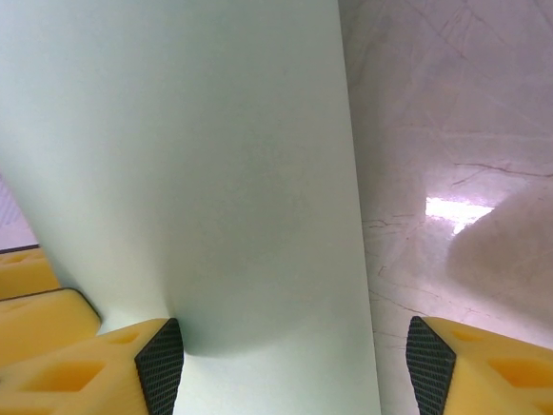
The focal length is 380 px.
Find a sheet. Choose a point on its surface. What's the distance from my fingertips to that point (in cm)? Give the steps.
Where the fingertips would meet: pixel (293, 336), depth ≈ 9.3 cm
Sheet: pixel (197, 156), depth ≈ 8.9 cm
Ahead = object depth − fingertip depth = 8.9 − 9.3 = -0.4 cm
Right of the fingertips ≈ -2.3 cm
Down from the fingertips ≈ -4.4 cm
Distance = √(ahead² + right² + down²) = √((-0.4)² + (-2.3)² + (-4.4)²) = 5.0 cm
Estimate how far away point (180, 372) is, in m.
0.093
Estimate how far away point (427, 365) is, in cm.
8.0
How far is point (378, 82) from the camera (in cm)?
8.7
